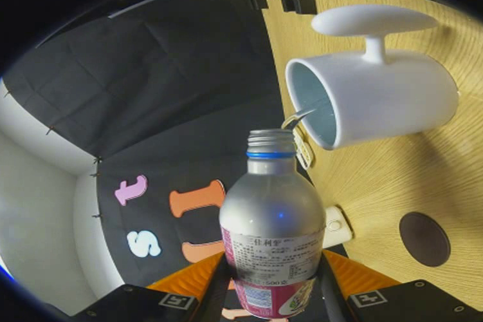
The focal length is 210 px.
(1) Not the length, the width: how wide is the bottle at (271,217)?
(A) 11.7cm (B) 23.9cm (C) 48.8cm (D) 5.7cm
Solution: (D)
